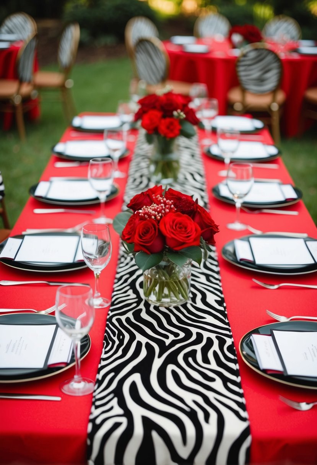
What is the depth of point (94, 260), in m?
1.201
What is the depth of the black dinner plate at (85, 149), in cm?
229.1
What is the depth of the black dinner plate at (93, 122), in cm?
269.9
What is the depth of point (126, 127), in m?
2.547
